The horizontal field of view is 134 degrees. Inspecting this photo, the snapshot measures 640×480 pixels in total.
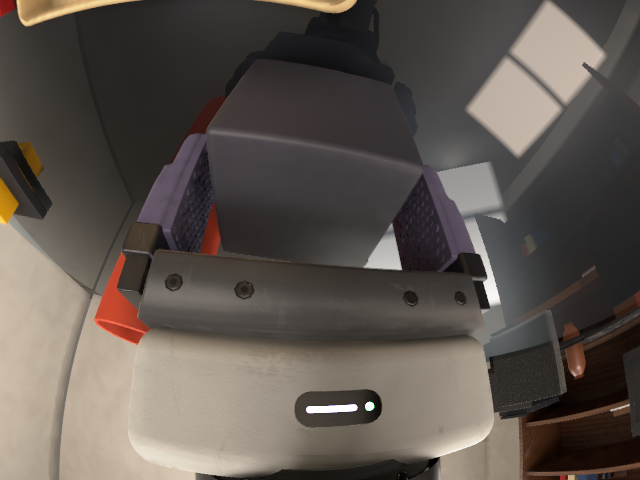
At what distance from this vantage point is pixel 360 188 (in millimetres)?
79

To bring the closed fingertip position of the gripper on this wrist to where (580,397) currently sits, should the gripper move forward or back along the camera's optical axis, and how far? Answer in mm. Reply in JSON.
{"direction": "forward", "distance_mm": 1193}

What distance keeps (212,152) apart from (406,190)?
0.057 m

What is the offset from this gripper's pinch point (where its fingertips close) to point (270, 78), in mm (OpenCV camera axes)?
(-14, -28, -41)

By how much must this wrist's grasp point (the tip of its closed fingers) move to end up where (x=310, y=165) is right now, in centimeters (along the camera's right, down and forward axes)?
(0.1, 1.0, -5.5)

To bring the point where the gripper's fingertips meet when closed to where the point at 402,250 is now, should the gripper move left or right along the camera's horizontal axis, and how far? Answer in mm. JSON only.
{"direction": "right", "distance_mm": 44}

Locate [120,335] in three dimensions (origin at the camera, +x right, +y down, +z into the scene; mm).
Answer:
(-119, 57, 127)

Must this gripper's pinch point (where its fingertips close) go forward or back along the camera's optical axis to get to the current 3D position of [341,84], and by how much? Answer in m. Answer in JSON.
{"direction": "back", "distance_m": 0.034}

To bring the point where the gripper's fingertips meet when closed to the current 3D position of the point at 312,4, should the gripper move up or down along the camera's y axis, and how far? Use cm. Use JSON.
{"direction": "up", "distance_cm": 4.2}

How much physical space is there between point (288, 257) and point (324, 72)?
0.259ft

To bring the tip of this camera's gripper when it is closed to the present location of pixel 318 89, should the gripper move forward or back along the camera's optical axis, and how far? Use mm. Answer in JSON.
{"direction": "back", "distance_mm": 41}

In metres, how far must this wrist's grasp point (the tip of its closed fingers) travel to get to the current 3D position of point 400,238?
0.054

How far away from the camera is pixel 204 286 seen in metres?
0.061

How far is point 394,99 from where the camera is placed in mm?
96

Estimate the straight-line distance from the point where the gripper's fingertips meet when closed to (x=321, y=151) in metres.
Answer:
0.059

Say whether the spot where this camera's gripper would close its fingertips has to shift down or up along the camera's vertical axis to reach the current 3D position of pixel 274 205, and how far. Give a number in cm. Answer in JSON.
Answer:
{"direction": "down", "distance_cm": 1.9}

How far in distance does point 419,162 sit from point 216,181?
0.198 ft

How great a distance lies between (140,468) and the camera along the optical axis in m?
1.771

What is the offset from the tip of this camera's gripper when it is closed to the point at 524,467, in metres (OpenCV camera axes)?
(1.653, 1.865, 1.075)

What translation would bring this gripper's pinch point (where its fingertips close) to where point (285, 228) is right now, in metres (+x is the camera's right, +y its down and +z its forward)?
(-0.009, 0.026, -0.031)
